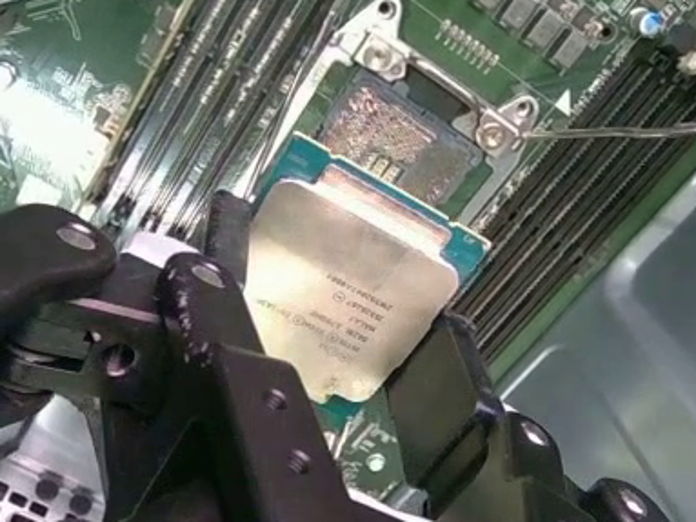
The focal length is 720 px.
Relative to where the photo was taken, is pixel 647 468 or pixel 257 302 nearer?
pixel 257 302

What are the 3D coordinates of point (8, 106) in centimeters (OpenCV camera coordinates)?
(-11.4, -5.2, 23.7)

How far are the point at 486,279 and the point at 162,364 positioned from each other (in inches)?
7.41

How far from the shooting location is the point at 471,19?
23.7cm

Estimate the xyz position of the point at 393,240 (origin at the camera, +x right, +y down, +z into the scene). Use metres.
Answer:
(0.008, -0.004, 0.140)

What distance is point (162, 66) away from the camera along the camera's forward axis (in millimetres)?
234

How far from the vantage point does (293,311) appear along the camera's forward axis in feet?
0.477

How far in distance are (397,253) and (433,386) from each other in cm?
2.7

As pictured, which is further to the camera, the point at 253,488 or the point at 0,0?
the point at 0,0

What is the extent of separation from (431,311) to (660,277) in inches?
5.53

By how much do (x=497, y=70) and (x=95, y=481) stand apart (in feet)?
0.806

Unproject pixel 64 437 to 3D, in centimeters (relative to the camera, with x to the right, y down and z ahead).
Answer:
(-12.8, 7.9, 31.0)

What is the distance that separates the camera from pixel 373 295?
14.5cm

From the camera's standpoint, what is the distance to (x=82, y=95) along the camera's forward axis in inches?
9.36

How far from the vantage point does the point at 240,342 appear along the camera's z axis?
9.7 cm

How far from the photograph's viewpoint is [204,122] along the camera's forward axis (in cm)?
24.2

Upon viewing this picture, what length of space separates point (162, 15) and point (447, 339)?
14.9cm

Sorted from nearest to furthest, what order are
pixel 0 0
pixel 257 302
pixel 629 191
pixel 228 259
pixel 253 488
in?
1. pixel 253 488
2. pixel 228 259
3. pixel 257 302
4. pixel 0 0
5. pixel 629 191

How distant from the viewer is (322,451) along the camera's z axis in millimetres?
80

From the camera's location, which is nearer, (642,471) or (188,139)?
(642,471)

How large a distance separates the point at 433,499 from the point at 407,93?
154 mm

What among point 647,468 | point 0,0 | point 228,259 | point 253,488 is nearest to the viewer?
point 253,488

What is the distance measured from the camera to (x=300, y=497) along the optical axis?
0.231 ft
